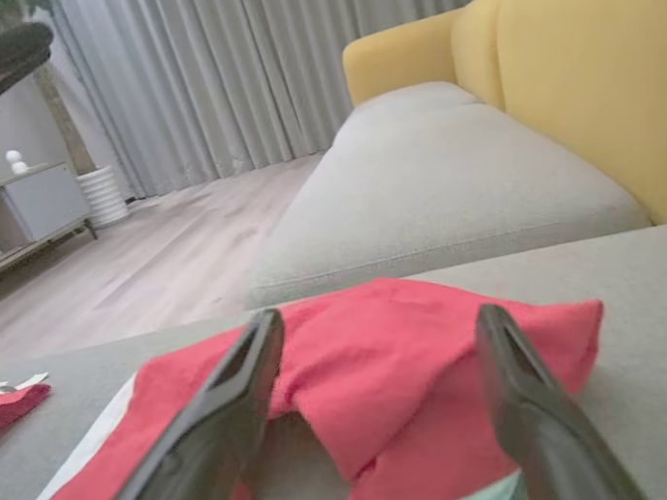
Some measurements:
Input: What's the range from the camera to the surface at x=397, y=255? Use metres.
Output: About 0.611 metres from the camera.
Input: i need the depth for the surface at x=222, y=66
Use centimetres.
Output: 358.7 centimetres, roughly.
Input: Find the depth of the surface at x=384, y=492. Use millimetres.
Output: I'd say 184 millimetres.
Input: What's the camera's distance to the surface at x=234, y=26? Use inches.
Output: That's 137.1 inches.
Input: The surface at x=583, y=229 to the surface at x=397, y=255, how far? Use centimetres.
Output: I'd say 23.1 centimetres.
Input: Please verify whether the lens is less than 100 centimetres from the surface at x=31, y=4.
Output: No.
